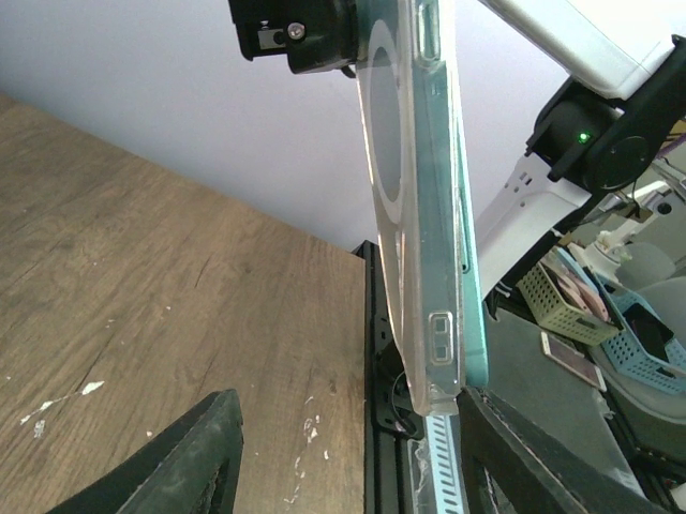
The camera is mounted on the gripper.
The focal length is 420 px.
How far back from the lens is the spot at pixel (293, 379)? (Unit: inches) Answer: Around 19.9 in
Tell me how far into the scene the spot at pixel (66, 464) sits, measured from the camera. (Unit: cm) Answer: Around 33.5 cm
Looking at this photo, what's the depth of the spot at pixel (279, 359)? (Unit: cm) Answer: Around 51.8 cm
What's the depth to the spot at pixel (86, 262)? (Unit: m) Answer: Around 0.486 m
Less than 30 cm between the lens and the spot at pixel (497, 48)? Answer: No
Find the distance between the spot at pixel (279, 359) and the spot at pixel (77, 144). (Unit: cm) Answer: Around 46.2 cm
